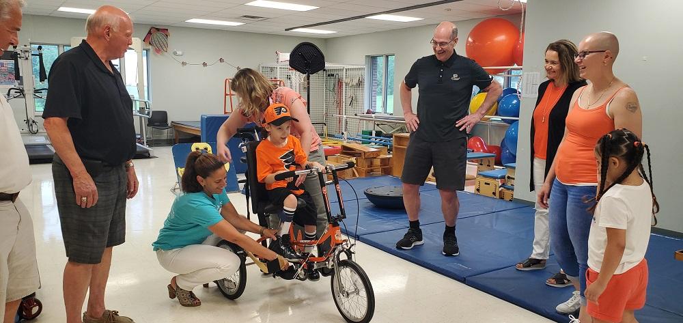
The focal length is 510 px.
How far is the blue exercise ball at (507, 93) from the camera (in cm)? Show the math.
Edges: (498, 99), (518, 91)
Actual span ≈ 37.3 cm
Apparent span = √((518 − 498)² + (99 − 91)²) = 22 px
Distance from the camera = focal length × actual span / apparent span = 510 × 37.3 / 22 = 864.7 cm
